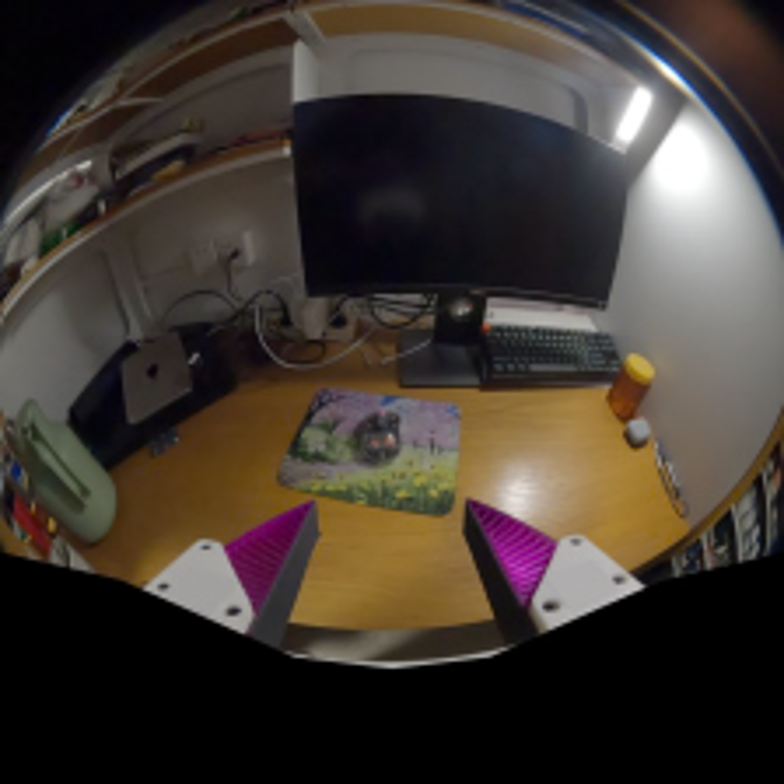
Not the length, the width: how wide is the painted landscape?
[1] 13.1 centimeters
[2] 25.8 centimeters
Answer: 2
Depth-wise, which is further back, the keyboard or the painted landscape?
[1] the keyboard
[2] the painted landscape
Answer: 1
